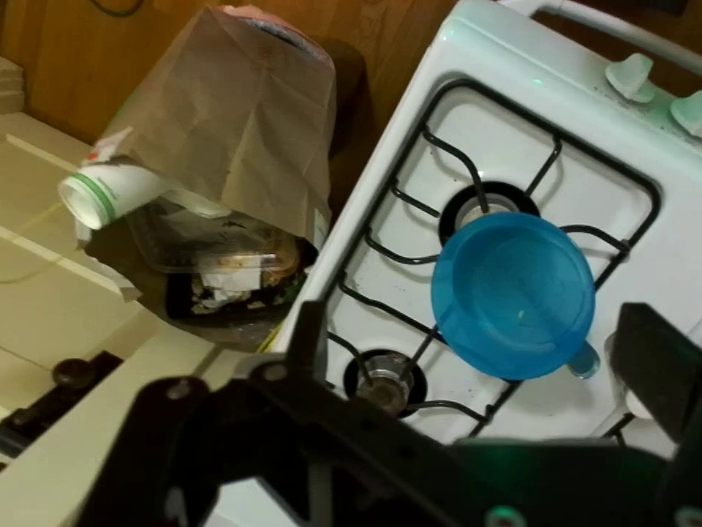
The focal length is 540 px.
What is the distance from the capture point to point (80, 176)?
1.896 feet

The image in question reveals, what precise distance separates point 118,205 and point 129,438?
55.4 centimetres

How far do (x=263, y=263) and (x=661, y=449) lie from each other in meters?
0.57

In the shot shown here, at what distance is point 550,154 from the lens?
44.8 cm

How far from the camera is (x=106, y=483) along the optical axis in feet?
0.28

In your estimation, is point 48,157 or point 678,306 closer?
point 678,306

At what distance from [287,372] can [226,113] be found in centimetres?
61.6

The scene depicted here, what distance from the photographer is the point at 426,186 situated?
1.741 ft

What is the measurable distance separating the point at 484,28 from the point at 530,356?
11.22 inches

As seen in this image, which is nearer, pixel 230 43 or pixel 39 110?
pixel 230 43

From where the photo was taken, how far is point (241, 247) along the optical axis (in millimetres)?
826

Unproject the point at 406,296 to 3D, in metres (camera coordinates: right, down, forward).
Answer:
(0.061, 0.036, 0.585)

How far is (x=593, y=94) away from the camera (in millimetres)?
465

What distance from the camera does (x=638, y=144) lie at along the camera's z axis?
0.45 m

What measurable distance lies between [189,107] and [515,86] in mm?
388

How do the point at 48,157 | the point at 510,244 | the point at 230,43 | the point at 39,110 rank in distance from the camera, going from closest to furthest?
the point at 510,244
the point at 230,43
the point at 48,157
the point at 39,110

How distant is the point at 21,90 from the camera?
5.379 ft

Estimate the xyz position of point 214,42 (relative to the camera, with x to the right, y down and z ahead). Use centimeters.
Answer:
(-19.1, -31.1, 76.3)

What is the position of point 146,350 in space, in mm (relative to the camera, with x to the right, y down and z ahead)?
(-311, 133, 827)

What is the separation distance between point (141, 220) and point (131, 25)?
99.8 centimetres

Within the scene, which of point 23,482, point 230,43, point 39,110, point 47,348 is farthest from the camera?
point 39,110

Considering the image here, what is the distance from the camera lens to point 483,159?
502mm

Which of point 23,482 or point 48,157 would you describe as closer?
point 23,482
